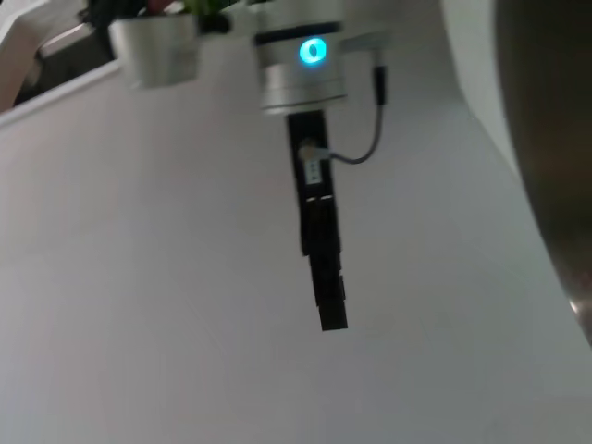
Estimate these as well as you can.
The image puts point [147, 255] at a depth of 0.570 metres.
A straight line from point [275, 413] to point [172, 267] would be 0.172 metres long.
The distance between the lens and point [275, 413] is 0.504 metres.
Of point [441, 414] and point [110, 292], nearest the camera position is point [441, 414].
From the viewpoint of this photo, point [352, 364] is 0.502 metres away.
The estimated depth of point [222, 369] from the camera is 0.524 metres.
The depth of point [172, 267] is 0.561 metres.
